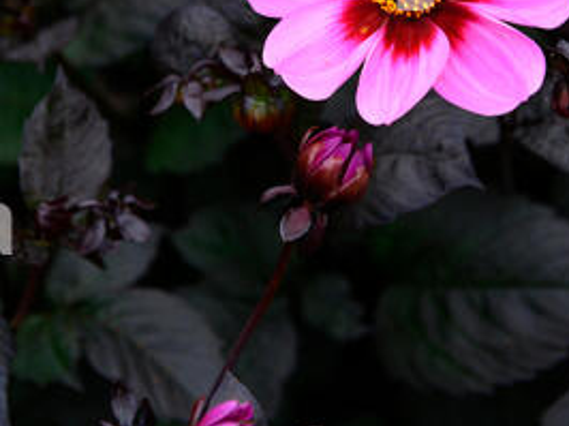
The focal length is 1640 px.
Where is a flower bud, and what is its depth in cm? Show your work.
Location: (332, 168)
Edge pixels: (300, 195), (371, 144)
Size in the image = √((371 − 300)² + (195 − 144)²) = 87 px
Actual size ≈ 2.2 cm
Distance from the camera = focal length × actual size ÷ size in the image = 1640 × 2.2 ÷ 87 = 41.5 cm
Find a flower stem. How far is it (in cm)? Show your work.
Location: (251, 322)
Edge pixels: (202, 414), (291, 245)
Size in the image = √((291 − 202)² + (414 − 245)²) = 191 px
Actual size ≈ 5.2 cm
Distance from the camera = focal length × actual size ÷ size in the image = 1640 × 5.2 ÷ 191 = 44.6 cm
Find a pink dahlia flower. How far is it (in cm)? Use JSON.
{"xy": [439, 1], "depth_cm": 46.1}
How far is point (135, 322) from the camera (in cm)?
51.9
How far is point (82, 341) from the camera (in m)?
0.520
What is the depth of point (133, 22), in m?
0.589
